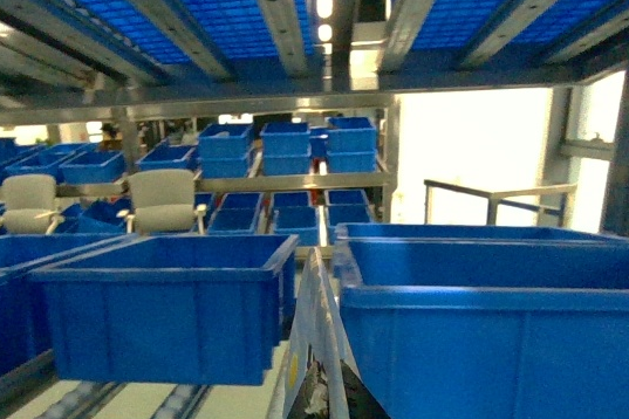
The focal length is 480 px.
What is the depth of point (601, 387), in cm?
37.2
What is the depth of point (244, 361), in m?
0.66
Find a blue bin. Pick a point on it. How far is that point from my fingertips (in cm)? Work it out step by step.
Where the fingertips would meet: at (325, 378), depth ≈ 10.0 cm
Blue bin: at (115, 341), depth ≈ 67.0 cm
Ahead = object depth - fingertip depth = 67.0 - 10.0 = 57.0 cm
Right of the fingertips ≈ -24.8 cm
Down from the fingertips ≈ 7.7 cm
Total distance = √(ahead² + right² + down²) = √(57.0² + (-24.8)² + 7.7²) = 62.6 cm
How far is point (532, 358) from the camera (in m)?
0.37
